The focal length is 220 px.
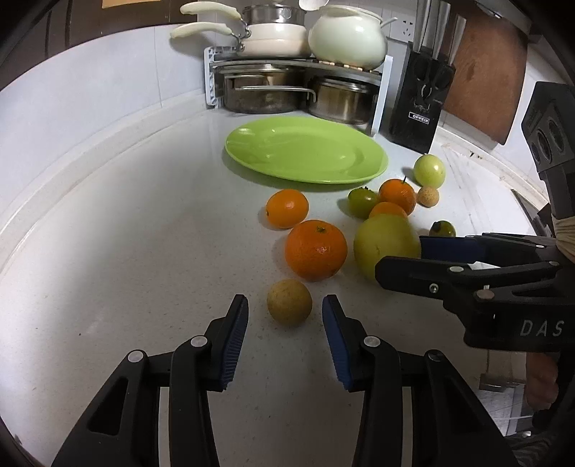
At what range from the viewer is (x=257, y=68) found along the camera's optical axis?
32.6 cm

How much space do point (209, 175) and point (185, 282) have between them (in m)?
0.14

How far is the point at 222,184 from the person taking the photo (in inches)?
8.93

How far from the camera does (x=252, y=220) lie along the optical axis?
190 mm

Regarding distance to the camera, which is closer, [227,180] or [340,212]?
[340,212]

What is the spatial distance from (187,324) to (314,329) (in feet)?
0.27

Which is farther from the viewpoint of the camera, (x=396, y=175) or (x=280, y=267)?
(x=396, y=175)

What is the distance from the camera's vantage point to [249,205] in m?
0.20

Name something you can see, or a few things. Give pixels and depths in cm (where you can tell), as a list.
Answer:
- empty green plate [306,151]: 28.0 cm
- large yellow-green fruit [386,244]: 12.6 cm
- wooden board [485,68]
- black knife block [419,108]: 29.5 cm

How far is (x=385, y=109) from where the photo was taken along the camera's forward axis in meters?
0.46

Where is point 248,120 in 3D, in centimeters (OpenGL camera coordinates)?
(-7.2, 24.2, -38.5)

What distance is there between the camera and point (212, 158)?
0.881 ft

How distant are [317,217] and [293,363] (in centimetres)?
12.7

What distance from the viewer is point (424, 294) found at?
0.09m

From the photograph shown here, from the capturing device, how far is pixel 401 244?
0.404 ft

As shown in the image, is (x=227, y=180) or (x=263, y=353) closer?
(x=263, y=353)

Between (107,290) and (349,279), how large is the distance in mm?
191

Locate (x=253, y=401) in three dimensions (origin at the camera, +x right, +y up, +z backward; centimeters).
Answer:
(-1.7, -8.6, -9.8)
